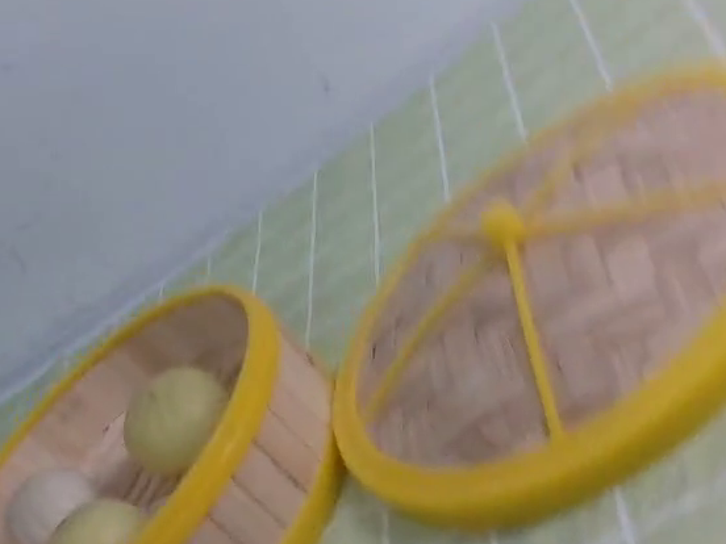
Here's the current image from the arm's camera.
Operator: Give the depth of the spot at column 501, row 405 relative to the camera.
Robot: 44.9 centimeters
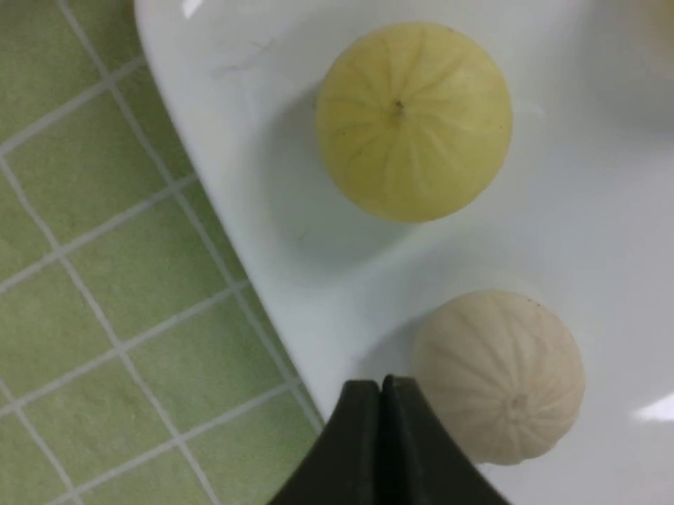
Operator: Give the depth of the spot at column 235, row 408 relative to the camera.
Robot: 22.9 centimeters
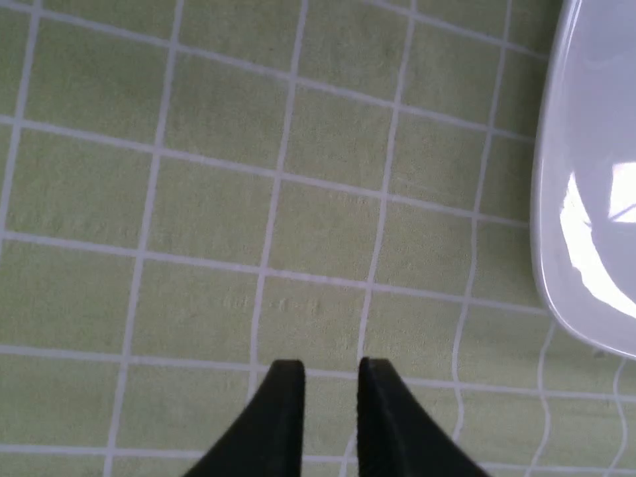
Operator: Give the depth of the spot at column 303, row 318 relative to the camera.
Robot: 23.8 centimeters
